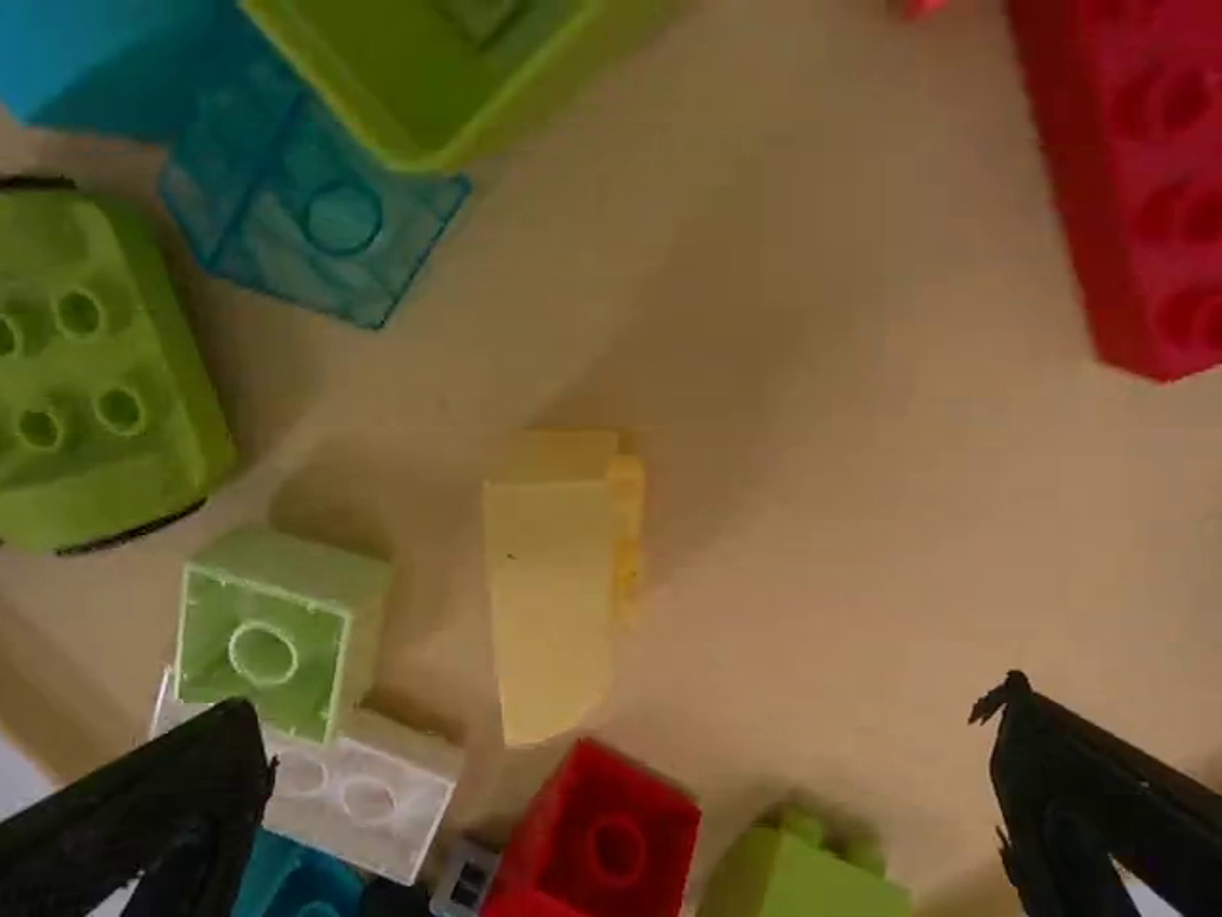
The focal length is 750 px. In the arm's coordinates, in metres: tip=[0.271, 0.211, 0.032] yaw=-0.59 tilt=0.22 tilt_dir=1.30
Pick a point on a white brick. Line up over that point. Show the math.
White brick: at (373, 784)
Where the gripper would land: (650, 564)
Offset right in the image ~ -0.058 m
Offset up in the image ~ -0.047 m
Image right, in the arm's axes = (cos(yaw), sin(yaw)) = (cos(-0.59), sin(-0.59)) = (0.831, -0.556)
Image up, in the arm's axes = (-sin(yaw), cos(yaw)) = (0.556, 0.831)
Move = offset right * image right + offset up * image up = -0.058 * (0.831, -0.556) + (-0.047) * (0.556, 0.831) = (-0.074, -0.007) m
Target = tip + move = (0.271, 0.211) + (-0.074, -0.007) = (0.197, 0.204) m
Distance to move = sqrt((-0.074)**2 + (-0.007)**2) = 0.074 m
Lined up to begin with (within 0.02 m)? 0.074 >= 0.02, so no
